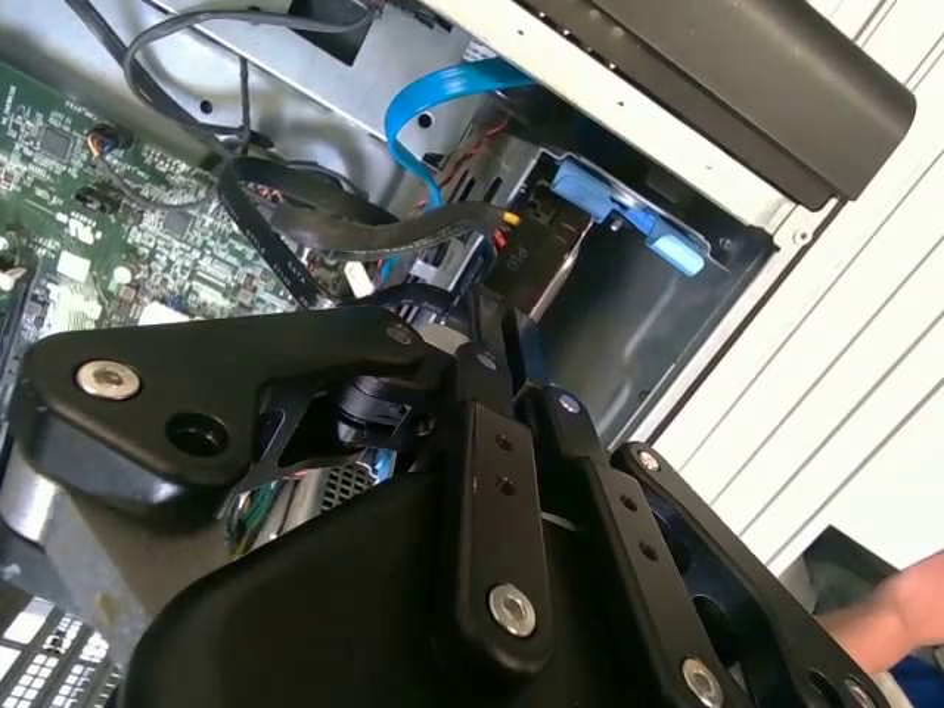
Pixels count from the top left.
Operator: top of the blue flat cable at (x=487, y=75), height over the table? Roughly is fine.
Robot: 16 centimeters
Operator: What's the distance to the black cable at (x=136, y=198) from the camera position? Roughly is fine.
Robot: 28 centimeters
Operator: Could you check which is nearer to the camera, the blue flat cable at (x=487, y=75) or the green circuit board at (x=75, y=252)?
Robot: the blue flat cable
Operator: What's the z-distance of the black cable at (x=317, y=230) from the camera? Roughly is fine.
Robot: 14 centimeters
